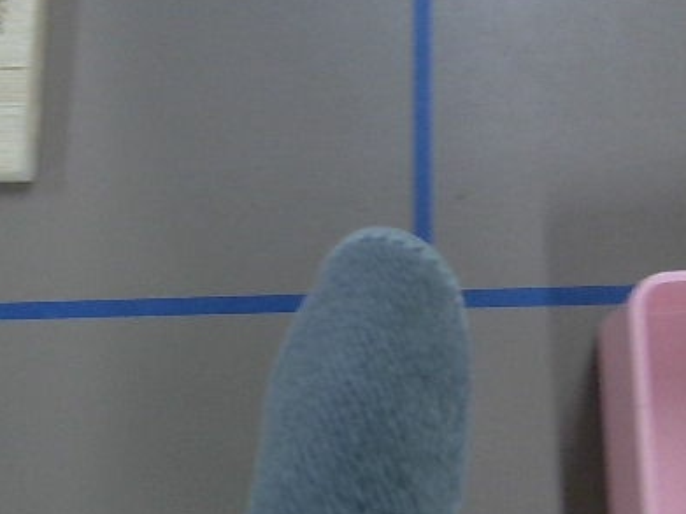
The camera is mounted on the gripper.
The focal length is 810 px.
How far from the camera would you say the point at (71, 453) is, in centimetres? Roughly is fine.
Close to 46 centimeters.
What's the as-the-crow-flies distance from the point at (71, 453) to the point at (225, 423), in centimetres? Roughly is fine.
Just about 9 centimeters.
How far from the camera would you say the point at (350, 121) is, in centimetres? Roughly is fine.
Its depth is about 47 centimeters.
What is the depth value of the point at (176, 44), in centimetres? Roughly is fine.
It's 48 centimeters away.
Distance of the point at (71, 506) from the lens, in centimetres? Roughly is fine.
It's 45 centimeters away.
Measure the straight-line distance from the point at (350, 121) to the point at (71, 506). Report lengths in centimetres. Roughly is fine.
It comes to 27 centimeters.
